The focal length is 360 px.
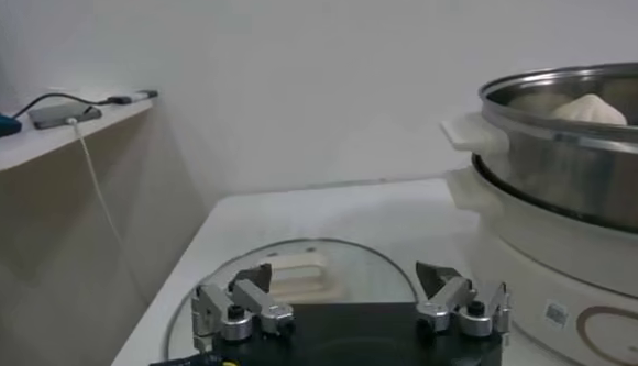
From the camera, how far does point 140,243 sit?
0.806 metres

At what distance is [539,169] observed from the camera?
278 mm

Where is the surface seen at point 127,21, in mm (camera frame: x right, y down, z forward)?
(-335, -282, 635)

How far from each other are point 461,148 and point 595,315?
0.167 meters

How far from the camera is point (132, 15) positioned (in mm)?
632

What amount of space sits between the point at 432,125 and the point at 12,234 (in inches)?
36.85

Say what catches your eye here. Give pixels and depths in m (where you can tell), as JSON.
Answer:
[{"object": "glass lid", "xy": [299, 270]}, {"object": "steamer", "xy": [587, 187], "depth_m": 0.250}]

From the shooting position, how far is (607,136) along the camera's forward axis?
0.233 metres

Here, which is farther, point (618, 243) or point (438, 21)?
point (438, 21)

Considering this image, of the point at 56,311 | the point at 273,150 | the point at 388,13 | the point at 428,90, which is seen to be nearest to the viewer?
the point at 388,13

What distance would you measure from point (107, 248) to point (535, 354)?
0.832 m

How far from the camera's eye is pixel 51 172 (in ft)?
2.456

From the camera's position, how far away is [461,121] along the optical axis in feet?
1.175

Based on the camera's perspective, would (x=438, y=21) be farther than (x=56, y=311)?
No

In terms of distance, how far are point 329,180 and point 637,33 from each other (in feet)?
1.903

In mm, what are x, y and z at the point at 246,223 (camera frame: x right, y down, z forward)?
(-124, 70, 627)

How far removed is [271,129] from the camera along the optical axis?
0.694 m

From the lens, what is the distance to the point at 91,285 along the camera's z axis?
0.855 meters
